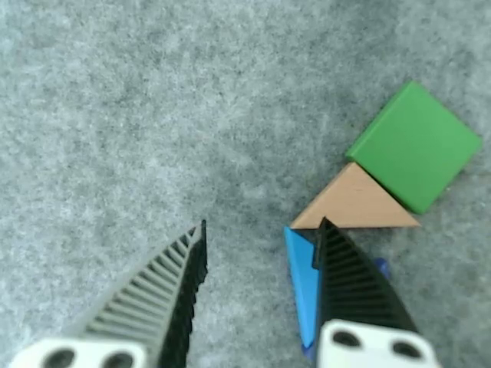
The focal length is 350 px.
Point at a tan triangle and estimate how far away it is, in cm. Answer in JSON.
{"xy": [357, 202], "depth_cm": 12.8}
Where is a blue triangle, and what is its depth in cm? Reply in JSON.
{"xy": [302, 283], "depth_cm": 13.2}
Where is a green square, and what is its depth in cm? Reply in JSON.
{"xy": [414, 146], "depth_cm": 12.6}
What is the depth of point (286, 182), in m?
0.137
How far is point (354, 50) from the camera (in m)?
0.134
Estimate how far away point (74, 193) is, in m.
0.137
